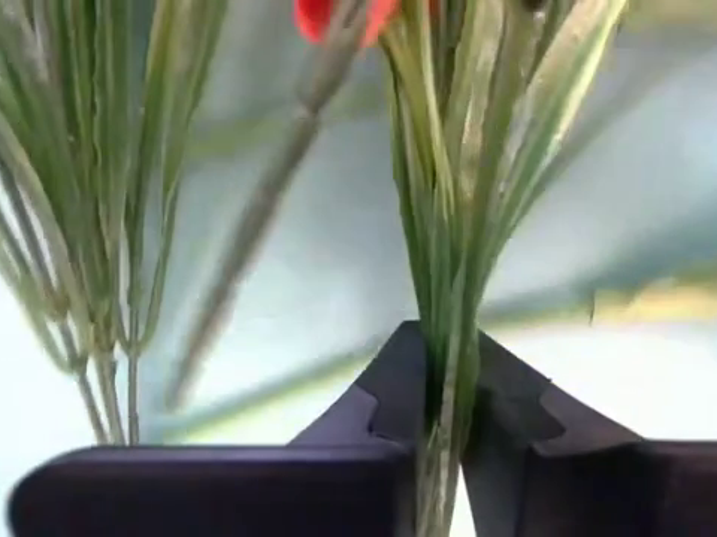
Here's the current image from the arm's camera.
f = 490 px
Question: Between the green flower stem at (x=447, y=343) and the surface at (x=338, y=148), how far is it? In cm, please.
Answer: The distance of the surface at (x=338, y=148) from the green flower stem at (x=447, y=343) is about 5.5 centimeters.

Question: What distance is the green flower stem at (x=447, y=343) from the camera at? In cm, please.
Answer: The depth of the green flower stem at (x=447, y=343) is 9.7 centimeters.

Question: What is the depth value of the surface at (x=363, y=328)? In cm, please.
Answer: The surface at (x=363, y=328) is at a depth of 13.9 centimeters.

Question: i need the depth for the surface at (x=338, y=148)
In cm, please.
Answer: In camera coordinates, the surface at (x=338, y=148) has a depth of 12.1 centimeters.

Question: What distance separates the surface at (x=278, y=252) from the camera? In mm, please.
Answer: The estimated depth of the surface at (x=278, y=252) from the camera is 135 millimeters.

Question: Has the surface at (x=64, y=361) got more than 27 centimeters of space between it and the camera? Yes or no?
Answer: No

